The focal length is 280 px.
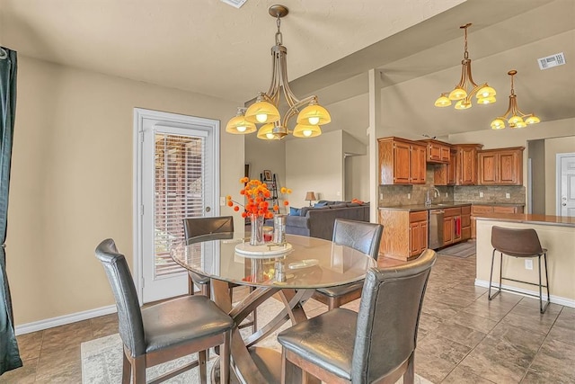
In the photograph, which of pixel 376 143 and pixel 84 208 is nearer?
pixel 84 208

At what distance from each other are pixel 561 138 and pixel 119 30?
8726 millimetres

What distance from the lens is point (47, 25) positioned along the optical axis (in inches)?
81.2

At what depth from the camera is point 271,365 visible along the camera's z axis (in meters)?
1.95

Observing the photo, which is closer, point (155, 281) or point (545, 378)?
point (545, 378)

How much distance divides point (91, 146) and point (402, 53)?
14.6 ft

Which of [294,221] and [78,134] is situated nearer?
[78,134]

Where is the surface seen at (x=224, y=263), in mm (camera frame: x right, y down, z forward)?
(-400, 454, 1755)

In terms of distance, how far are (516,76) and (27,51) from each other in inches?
278

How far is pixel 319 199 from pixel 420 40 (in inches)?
230

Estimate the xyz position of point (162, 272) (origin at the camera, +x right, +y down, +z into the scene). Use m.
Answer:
(-1.48, 0.95, 3.29)

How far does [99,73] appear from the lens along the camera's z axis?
2885mm

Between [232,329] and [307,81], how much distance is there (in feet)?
16.0

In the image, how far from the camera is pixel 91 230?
2854 millimetres

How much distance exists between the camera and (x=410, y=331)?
123 centimetres

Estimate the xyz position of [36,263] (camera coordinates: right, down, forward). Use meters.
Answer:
(-2.33, 0.66, 2.58)

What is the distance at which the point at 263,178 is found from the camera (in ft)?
31.9

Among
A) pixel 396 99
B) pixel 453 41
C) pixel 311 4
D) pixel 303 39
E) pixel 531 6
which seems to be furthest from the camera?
pixel 396 99

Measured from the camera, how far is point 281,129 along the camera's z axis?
226 centimetres

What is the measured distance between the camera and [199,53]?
98.2 inches

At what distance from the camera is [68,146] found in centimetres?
274

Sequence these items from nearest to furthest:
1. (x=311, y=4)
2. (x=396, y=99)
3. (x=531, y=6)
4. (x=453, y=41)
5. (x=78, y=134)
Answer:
(x=311, y=4) → (x=78, y=134) → (x=531, y=6) → (x=453, y=41) → (x=396, y=99)

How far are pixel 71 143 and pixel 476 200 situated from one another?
8431 millimetres
